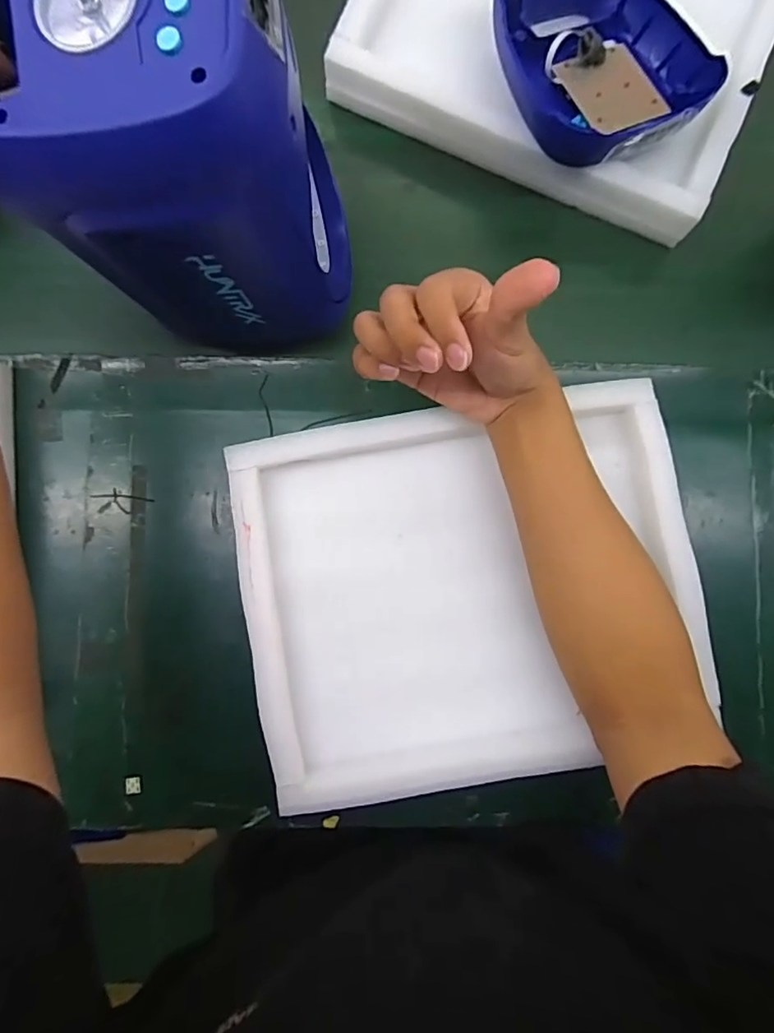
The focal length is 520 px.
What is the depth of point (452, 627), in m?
0.405
